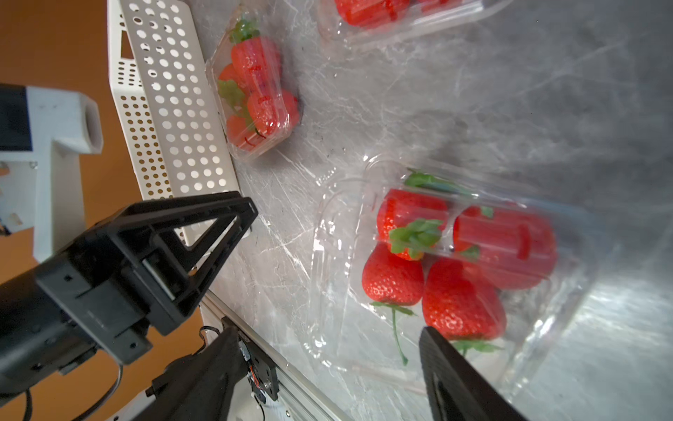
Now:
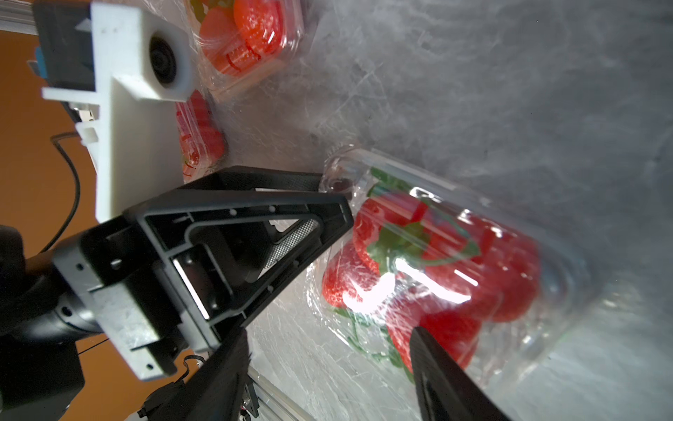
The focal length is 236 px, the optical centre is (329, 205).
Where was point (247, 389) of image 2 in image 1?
[269, 371]
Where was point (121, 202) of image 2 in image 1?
moved
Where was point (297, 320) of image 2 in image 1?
[360, 325]
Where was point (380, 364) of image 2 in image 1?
hidden
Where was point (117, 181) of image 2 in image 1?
moved
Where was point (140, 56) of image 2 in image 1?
moved
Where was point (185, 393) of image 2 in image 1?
on the gripper
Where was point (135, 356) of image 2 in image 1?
moved
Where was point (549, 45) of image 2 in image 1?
out of view
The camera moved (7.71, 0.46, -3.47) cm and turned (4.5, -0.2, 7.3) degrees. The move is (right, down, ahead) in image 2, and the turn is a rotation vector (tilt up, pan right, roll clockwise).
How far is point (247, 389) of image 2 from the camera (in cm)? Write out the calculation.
In image 1: (269, 371)
Lens distortion: small, but non-square pixels can throw off triangulation
Depth by eye ≈ 40.1 cm
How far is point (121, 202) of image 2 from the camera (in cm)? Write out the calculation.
In image 1: it moved, so can't triangulate
Depth by eye ≈ 11.3 cm
